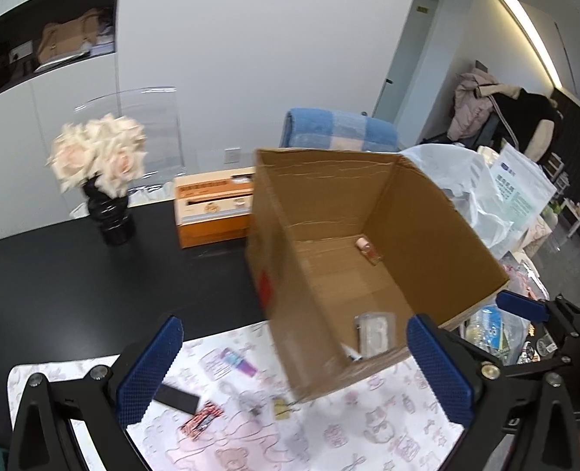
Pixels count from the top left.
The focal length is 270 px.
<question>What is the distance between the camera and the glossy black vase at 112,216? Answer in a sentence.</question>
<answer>The glossy black vase at 112,216 sits about 15.6 in away.</answer>
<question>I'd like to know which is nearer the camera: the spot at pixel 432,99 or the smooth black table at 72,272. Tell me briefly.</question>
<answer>The smooth black table at 72,272.</answer>
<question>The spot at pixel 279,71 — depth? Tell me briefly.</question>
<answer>Somewhere near 42.9 in.</answer>
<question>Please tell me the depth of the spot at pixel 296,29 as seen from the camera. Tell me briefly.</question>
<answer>Roughly 37.1 in from the viewpoint.</answer>
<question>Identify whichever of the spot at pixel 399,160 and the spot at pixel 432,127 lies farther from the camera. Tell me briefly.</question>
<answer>The spot at pixel 432,127, I'd say.</answer>
